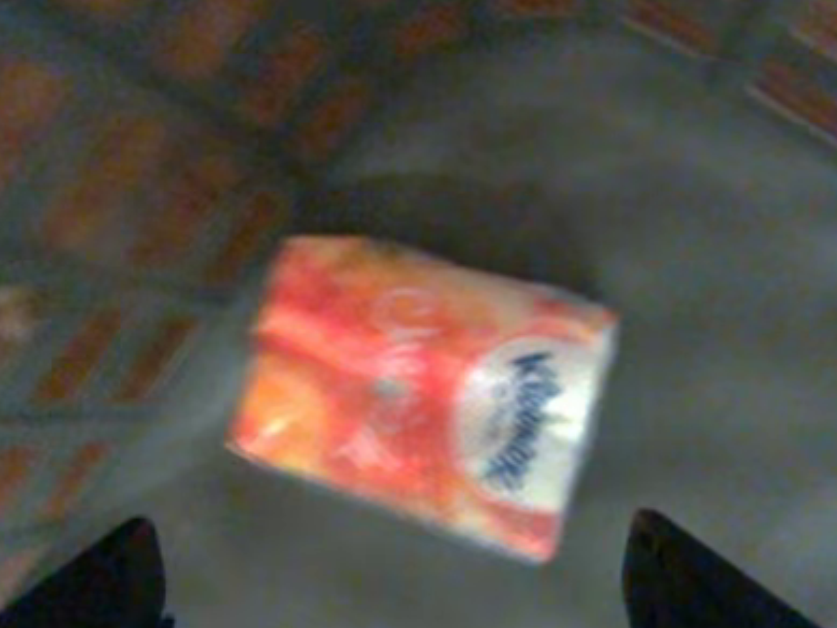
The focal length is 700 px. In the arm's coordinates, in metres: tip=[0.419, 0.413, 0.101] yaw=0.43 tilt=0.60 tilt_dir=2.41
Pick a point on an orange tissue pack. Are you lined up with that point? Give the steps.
Orange tissue pack: pixel (431, 364)
Spot straight below the gripper: (461, 487)
Offset right in the picture ≈ -0.006 m
Offset up in the picture ≈ 0.026 m
Picture right, in the arm's axes = (cos(yaw), sin(yaw)) = (cos(0.43), sin(0.43)) = (0.909, 0.417)
Picture up, in the arm's axes = (-sin(yaw), cos(yaw)) = (-0.417, 0.909)
Move = offset right × picture right + offset up × picture up = -0.006 × (0.909, 0.417) + 0.026 × (-0.417, 0.909) = (-0.016, 0.021) m
Target = tip + move = (0.419, 0.413) + (-0.016, 0.021) = (0.403, 0.434) m
Distance to move = √((-0.016)² + 0.021²) = 0.026 m
Lined up (within 0.02 m)? 0.026 ≥ 0.02, so no
